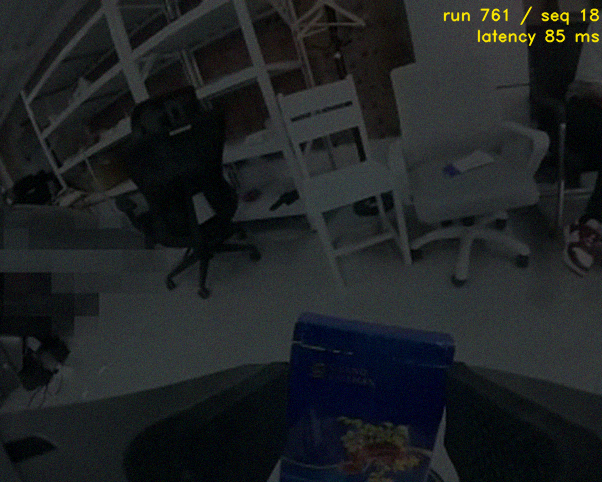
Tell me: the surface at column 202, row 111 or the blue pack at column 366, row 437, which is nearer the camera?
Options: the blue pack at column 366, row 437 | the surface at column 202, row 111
the blue pack at column 366, row 437

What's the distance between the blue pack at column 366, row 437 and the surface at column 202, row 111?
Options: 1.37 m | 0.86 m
1.37 m

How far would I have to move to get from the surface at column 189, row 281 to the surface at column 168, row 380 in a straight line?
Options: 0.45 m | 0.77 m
0.77 m

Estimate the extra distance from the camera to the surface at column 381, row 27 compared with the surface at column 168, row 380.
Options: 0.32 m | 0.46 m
0.32 m

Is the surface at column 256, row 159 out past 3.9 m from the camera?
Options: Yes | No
No

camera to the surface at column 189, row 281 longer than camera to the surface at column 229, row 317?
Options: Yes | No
Yes

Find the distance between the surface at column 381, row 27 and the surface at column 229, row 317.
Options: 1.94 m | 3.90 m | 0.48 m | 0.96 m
1.94 m

